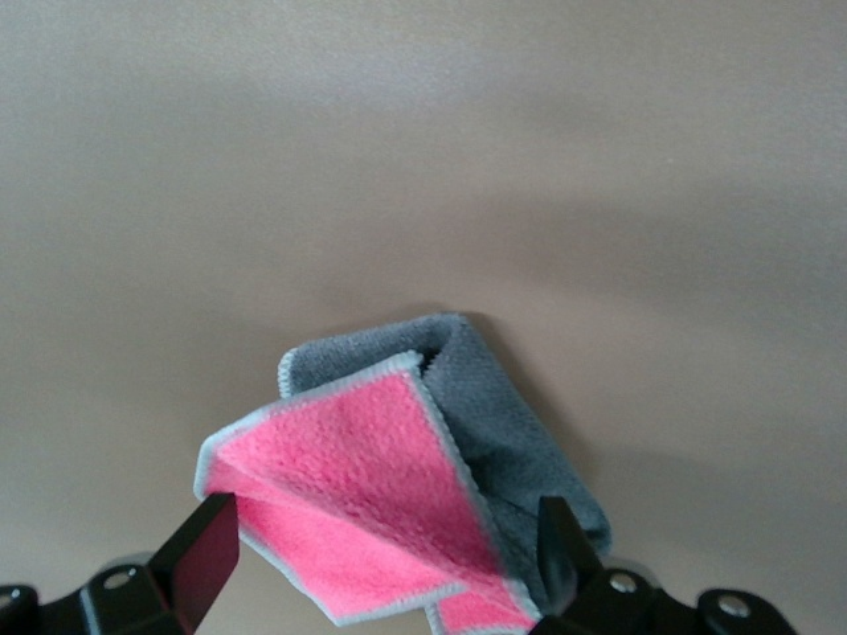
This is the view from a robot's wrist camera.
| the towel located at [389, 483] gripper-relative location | Left 1mm, up 9mm, back 3mm |
